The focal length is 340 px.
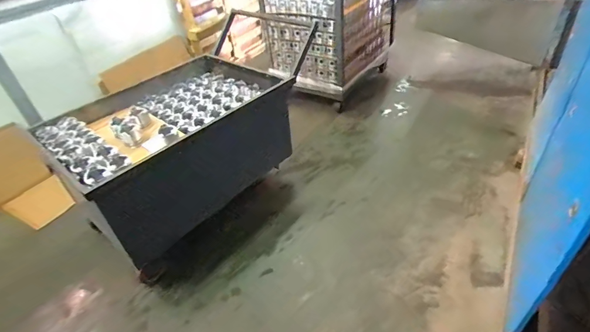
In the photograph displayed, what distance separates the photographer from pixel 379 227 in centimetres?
174.3

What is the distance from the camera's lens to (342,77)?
2.605 meters

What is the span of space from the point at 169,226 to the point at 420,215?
128.8cm

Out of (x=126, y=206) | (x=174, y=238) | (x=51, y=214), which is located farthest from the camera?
(x=51, y=214)

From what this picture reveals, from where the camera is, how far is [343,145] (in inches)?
91.62

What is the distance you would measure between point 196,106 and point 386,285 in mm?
1293

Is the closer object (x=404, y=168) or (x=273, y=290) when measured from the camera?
(x=273, y=290)

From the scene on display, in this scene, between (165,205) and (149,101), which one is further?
(149,101)

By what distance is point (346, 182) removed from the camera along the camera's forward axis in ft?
6.656

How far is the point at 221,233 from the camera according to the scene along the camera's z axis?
5.949 feet

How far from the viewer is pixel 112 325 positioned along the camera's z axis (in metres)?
1.568

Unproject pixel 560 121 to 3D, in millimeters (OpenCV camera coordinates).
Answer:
(981, -164, 1254)

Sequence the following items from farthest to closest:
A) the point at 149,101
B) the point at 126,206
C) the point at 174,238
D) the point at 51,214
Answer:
the point at 51,214
the point at 149,101
the point at 174,238
the point at 126,206

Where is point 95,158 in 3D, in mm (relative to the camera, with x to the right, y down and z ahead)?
(-808, -32, 1377)

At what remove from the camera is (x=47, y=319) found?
5.481 feet

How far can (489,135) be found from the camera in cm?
228.0

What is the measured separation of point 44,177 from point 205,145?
1433mm

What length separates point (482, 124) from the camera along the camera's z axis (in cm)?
236.7

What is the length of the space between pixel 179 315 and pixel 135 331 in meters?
0.201

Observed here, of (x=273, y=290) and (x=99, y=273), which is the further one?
(x=99, y=273)

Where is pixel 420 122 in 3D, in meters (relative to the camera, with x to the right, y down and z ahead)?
(0.901, -0.313, 2.429)

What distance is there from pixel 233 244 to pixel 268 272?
0.273 metres

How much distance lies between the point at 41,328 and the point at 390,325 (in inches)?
64.09
